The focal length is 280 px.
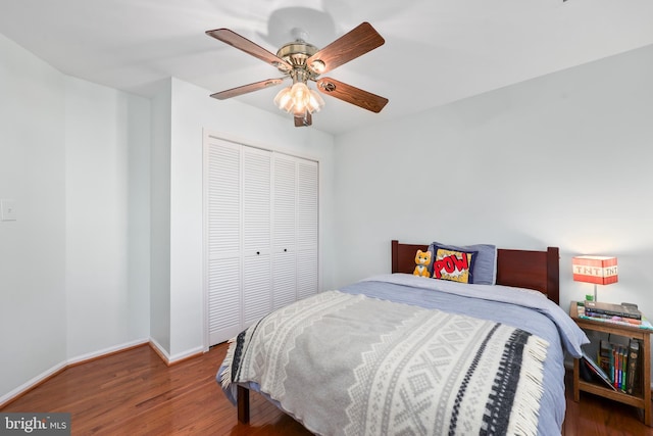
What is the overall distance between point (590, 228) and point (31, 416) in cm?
407

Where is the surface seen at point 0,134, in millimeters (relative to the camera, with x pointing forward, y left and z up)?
(1841, 2155, 553)

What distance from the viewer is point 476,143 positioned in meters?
2.72

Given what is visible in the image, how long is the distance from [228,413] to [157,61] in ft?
8.34

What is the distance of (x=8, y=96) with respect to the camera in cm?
190

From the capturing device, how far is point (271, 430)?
161cm

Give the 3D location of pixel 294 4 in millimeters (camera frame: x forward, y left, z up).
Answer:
(1551, 179, 1187)

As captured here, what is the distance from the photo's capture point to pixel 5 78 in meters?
1.87

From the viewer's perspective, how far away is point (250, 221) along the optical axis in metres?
2.97

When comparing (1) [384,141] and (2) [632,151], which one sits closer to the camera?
(2) [632,151]

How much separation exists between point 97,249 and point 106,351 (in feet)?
3.05

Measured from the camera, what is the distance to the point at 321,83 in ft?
5.61

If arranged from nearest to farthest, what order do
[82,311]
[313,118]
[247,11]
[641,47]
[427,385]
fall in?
[427,385]
[247,11]
[641,47]
[82,311]
[313,118]

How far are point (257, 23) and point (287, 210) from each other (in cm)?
198

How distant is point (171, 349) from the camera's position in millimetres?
2363

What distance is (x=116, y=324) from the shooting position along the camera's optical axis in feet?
8.48

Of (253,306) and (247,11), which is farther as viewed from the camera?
(253,306)

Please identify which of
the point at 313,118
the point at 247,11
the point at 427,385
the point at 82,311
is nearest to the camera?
the point at 427,385

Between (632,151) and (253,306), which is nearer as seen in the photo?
(632,151)

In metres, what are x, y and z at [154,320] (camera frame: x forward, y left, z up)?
(2.68, 1.65, -0.98)

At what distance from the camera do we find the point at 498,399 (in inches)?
35.9

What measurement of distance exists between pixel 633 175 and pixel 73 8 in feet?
12.5

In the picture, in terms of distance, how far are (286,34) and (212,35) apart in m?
0.66
